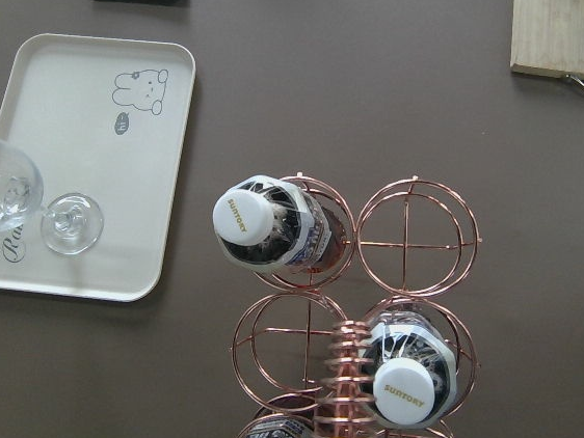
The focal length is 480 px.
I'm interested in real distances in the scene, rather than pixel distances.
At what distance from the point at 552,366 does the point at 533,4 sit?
419 millimetres

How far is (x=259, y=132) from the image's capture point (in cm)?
56.5

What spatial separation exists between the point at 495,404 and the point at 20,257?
529mm

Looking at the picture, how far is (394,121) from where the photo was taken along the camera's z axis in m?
0.558

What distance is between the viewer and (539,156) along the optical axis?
1.769 ft

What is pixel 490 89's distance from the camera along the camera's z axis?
560mm

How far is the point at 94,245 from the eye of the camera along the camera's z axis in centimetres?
54.3

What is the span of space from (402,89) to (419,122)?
46 millimetres

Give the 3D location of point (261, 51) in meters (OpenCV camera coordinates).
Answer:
(-0.037, -0.205, 0.588)

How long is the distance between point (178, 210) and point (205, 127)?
0.104 metres

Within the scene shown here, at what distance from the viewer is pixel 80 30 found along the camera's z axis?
1.992 feet

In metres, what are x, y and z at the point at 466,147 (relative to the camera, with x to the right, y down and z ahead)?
(0.199, -0.081, 0.546)

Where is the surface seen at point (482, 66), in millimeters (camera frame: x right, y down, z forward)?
(227, -182, 568)

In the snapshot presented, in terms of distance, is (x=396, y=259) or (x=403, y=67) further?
(x=403, y=67)

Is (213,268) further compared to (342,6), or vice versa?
(342,6)

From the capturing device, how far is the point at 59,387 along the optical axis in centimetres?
51.1

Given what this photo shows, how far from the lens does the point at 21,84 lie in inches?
23.32

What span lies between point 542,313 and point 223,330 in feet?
1.104

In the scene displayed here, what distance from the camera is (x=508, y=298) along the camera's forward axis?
1.661 feet

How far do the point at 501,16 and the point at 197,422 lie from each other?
0.583 m

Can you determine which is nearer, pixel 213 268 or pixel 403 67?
pixel 213 268
